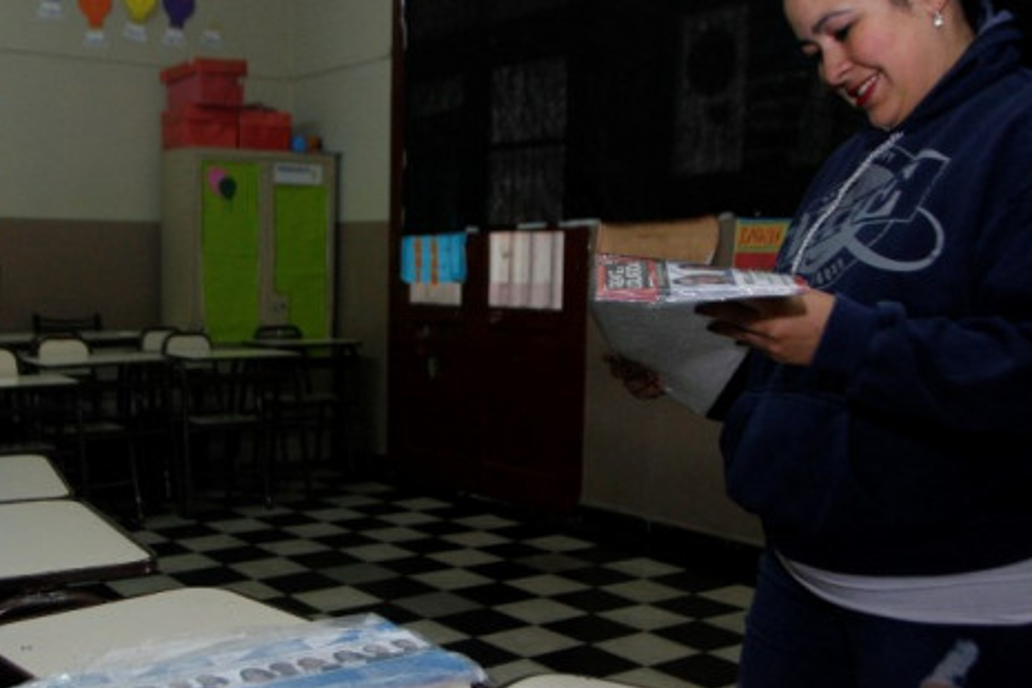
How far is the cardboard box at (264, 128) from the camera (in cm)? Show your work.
Edge pixels: (238, 128), (292, 128)
True size ≈ 32.8 cm
Size in pixels = 292 - 238 = 54 px
Focal length ≈ 1140 px
Distance = focal length · true size / size in pixels = 1140 · 32.8 / 54 = 692.4 cm
